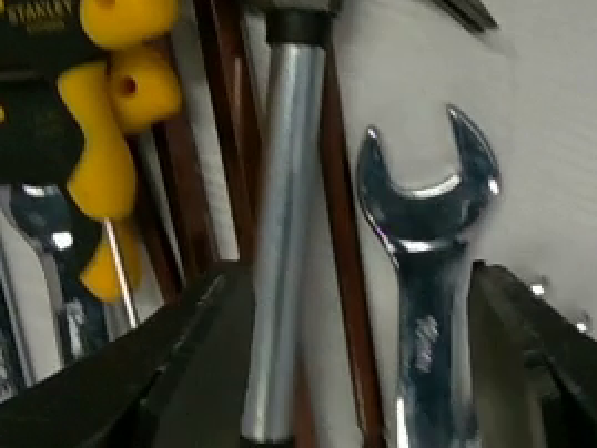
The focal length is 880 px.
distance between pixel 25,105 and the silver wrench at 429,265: 0.10 m
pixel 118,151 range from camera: 0.19 m
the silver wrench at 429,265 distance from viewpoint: 0.20 m
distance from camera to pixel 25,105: 0.19 m
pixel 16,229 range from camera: 0.21 m
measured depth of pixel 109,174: 0.19 m
